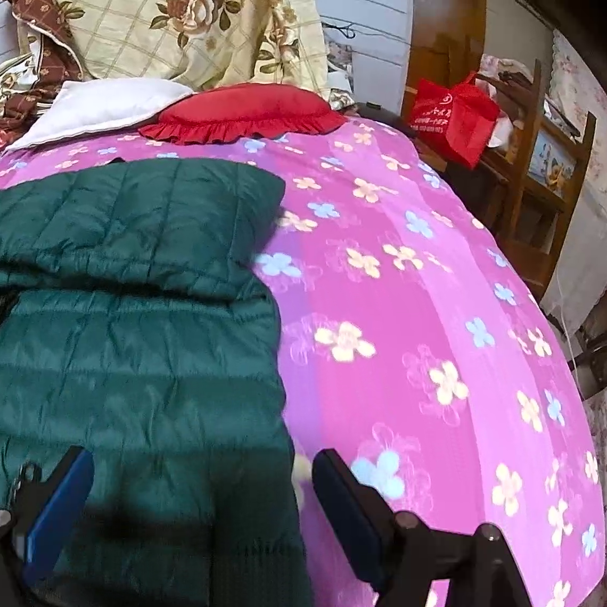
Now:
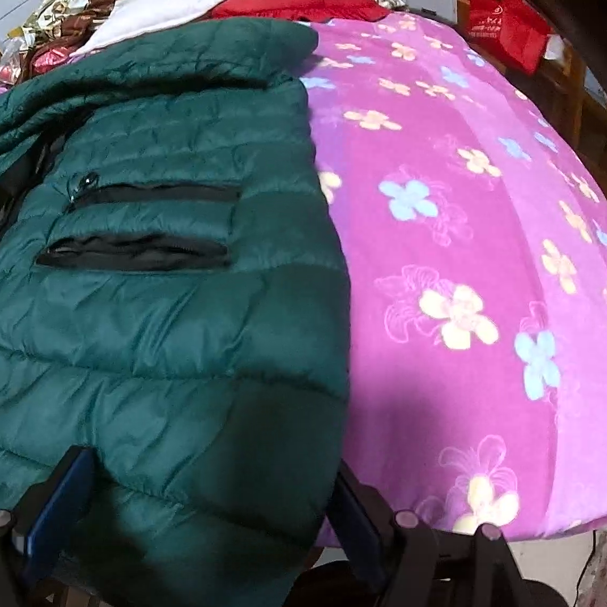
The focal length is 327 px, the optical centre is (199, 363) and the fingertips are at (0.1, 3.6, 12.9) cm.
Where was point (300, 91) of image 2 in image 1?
[274, 320]
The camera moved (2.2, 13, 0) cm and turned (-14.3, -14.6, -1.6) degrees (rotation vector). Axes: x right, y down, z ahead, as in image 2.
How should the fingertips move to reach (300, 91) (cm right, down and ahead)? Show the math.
Match in image 1: (274, 320)
Lens distortion: too large to triangulate
Estimated depth ≈ 17.3 cm
Right of the camera ≈ 7.5 cm
Down from the camera ≈ -20.5 cm
From the fingertips = (right, down, depth) - fingertips = (7.5, -20.5, 17.3) - (0.1, 3.6, 12.9) = (7.4, -24.1, 4.4) cm
Would closing now pinch that exact spot? no
